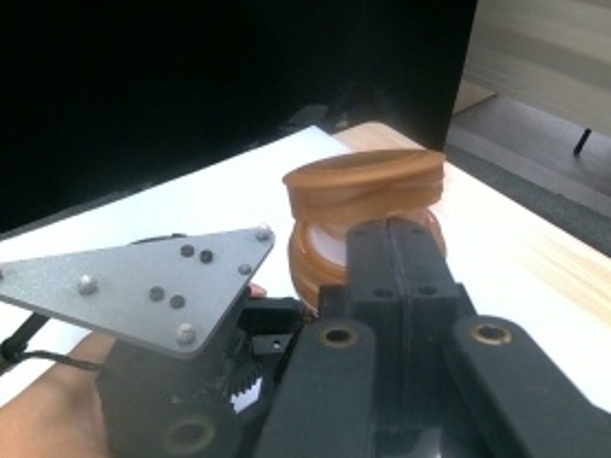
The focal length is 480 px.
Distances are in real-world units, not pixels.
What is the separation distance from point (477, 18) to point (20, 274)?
165.1 centimetres

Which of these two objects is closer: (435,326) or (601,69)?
(435,326)

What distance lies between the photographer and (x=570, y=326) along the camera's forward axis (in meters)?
0.368

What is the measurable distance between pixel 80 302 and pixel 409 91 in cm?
136.9

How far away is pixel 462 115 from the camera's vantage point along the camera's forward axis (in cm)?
196.4

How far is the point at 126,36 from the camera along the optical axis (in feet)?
2.945

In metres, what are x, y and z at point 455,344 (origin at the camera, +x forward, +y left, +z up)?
(0.068, -0.022, -0.017)

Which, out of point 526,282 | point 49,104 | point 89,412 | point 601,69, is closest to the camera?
point 89,412

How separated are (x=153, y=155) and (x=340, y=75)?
0.502 metres

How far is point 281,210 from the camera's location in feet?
1.645

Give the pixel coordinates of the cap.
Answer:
(367, 190)

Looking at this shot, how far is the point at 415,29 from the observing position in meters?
1.267

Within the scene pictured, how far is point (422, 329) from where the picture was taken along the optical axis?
81 millimetres

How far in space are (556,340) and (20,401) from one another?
34.8cm

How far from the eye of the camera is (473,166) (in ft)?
5.753

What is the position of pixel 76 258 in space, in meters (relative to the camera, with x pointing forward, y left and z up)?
(0.149, 0.069, -0.009)

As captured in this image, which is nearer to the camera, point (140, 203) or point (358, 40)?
point (140, 203)

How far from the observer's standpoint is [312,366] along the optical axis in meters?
0.064
